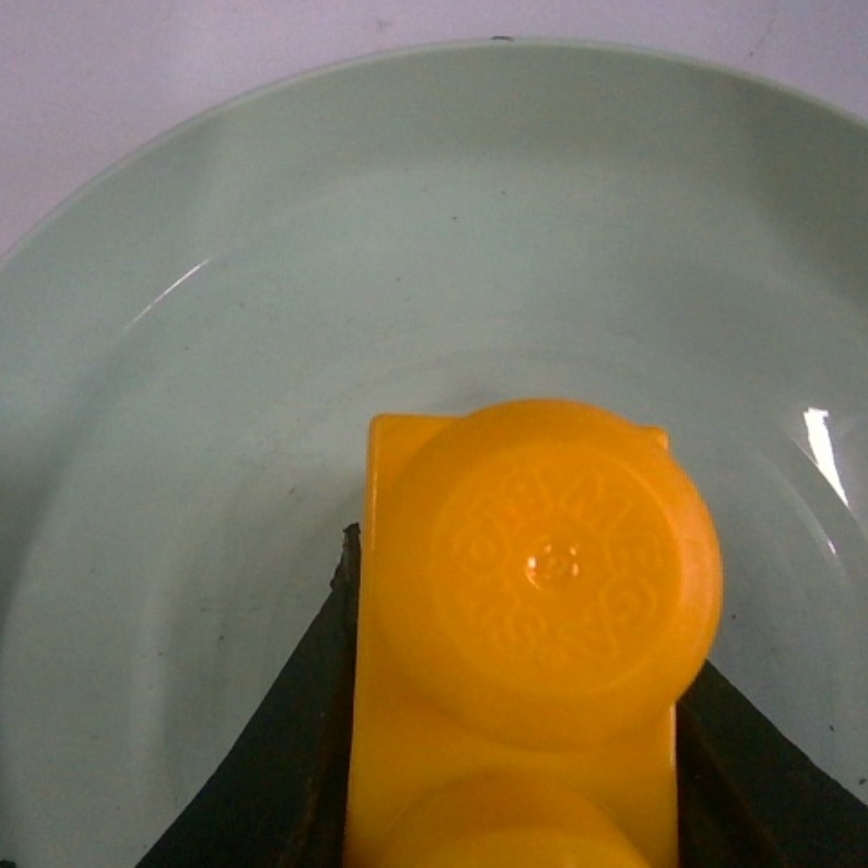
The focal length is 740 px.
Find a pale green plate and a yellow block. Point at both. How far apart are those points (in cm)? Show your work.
Pale green plate: at (144, 453), depth ~ 11.0 cm
Yellow block: at (540, 617), depth ~ 6.1 cm
Difference in the image plane ~ 5.2 cm
Depth difference = 11.0 - 6.1 = 4.9 cm
Total distance = sqrt(difference in the image plane**2 + depth difference**2) = sqrt(5.2**2 + 4.9**2) = 7.1 cm
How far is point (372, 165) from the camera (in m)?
0.114
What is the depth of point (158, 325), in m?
0.114
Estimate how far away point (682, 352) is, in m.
0.114
